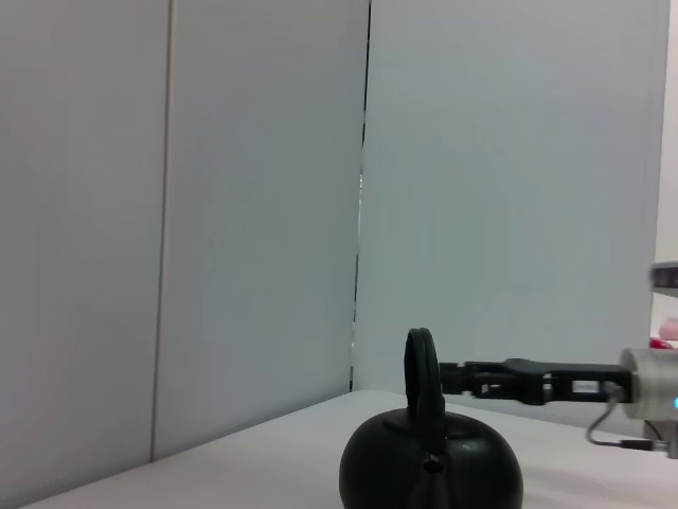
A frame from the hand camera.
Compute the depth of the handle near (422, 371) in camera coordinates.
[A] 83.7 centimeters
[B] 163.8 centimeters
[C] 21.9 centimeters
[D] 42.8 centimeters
D
